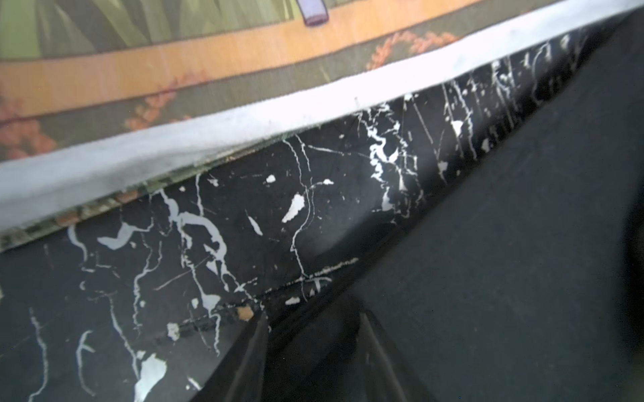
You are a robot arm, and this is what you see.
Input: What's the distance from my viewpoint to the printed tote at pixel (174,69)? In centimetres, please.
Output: about 8.7cm
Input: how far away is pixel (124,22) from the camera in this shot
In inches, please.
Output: about 3.3in
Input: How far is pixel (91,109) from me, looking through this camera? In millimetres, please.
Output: about 79mm
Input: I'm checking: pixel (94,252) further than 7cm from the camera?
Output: yes
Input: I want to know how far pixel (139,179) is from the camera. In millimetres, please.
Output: about 83mm
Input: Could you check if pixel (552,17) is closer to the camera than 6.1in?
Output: yes
